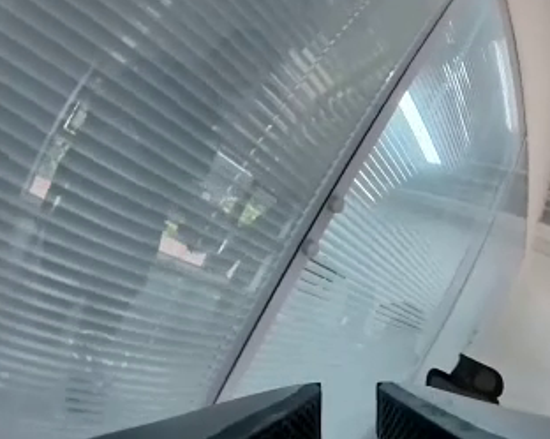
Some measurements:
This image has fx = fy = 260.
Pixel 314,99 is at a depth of 42.4 cm.
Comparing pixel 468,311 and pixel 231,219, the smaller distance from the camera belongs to pixel 231,219.
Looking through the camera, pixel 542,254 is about 243.7 cm away.
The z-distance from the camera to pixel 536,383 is 182.2 cm.
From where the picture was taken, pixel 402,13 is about 44.9 cm away.
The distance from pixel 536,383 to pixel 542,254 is 178.1 cm.
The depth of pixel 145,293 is 37.6 cm.
